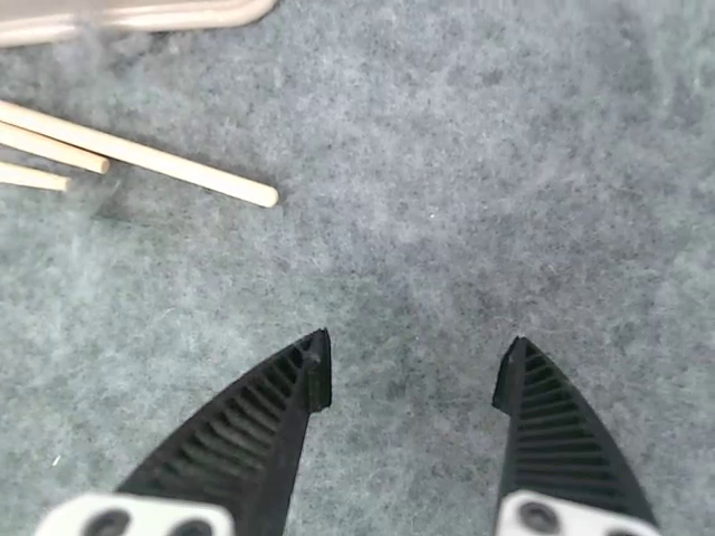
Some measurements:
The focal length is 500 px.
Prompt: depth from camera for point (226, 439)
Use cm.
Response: 9.0 centimeters

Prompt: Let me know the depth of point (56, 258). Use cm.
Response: 14.3 centimeters

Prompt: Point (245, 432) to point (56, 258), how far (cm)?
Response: 8.9 centimeters

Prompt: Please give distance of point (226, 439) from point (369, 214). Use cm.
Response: 7.5 centimeters

